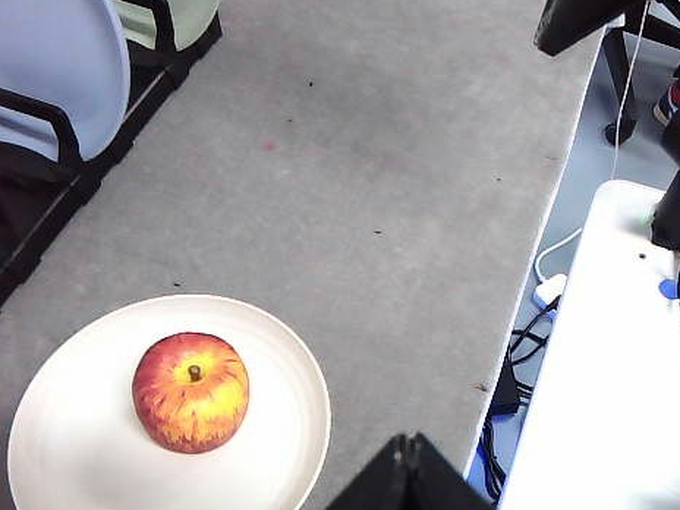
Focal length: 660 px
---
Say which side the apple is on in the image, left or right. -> Left
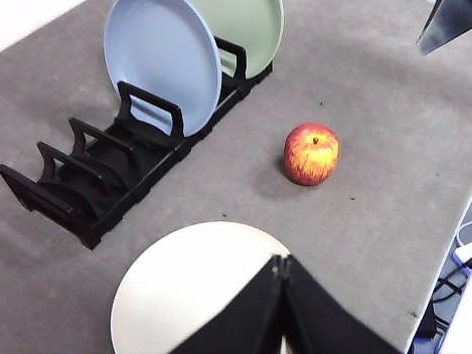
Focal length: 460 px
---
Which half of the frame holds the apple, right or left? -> Right
